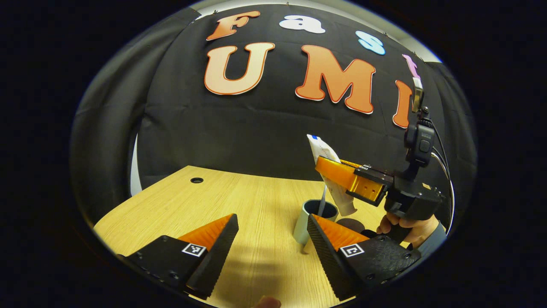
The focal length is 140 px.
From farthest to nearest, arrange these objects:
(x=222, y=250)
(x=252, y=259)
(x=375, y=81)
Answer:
(x=375, y=81), (x=252, y=259), (x=222, y=250)

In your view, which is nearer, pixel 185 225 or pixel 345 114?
pixel 185 225

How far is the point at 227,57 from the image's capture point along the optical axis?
43.1 cm

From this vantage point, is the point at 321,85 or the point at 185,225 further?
the point at 321,85

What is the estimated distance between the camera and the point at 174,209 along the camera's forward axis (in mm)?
302

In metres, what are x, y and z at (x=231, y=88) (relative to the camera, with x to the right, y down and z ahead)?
(-0.176, -0.331, 0.494)

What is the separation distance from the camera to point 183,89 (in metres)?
0.490

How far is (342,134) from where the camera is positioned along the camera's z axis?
55.9cm

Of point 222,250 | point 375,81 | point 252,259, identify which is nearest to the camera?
point 222,250

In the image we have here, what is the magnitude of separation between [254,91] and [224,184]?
0.451 metres

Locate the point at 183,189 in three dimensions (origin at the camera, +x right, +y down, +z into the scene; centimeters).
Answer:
(-33.6, 13.8, 42.4)

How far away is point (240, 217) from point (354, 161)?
59.1cm

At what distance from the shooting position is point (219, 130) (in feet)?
1.871

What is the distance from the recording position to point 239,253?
21.4 cm

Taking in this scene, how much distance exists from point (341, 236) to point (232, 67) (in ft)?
2.214

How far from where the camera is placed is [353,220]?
34.3cm

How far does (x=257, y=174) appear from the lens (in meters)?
0.645

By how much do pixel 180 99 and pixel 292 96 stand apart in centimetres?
54.6

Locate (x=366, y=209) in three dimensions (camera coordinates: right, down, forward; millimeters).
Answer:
(359, 231, 400)

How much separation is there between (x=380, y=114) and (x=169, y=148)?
3.741ft

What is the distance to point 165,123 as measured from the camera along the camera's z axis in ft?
1.780

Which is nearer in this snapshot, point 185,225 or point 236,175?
point 185,225

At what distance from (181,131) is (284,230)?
66.3cm
